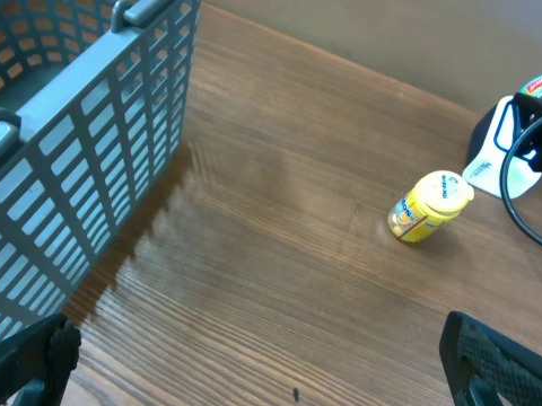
<question>From where the camera sits, does point column 242, row 334 lie nearer than point column 64, row 229?
[A] Yes
[B] No</question>
<answer>[B] No</answer>
<question>Between point column 208, row 250 and point column 81, row 276, which is further from where the shot was taken?
[A] point column 208, row 250
[B] point column 81, row 276</question>
<answer>[A] point column 208, row 250</answer>
<question>How far does the camera sit from point column 97, row 126?
[A] 52 centimetres
[B] 12 centimetres
[C] 25 centimetres</question>
<answer>[C] 25 centimetres</answer>
<question>How far apart, point to point, are point column 81, row 276 and point column 64, row 229?
[A] 7 centimetres
[B] 4 centimetres
[C] 19 centimetres
[D] 11 centimetres</question>
<answer>[D] 11 centimetres</answer>
<question>What distance is point column 273, row 43 from the camera at?
[A] 37 centimetres
[B] 65 centimetres</question>
<answer>[B] 65 centimetres</answer>
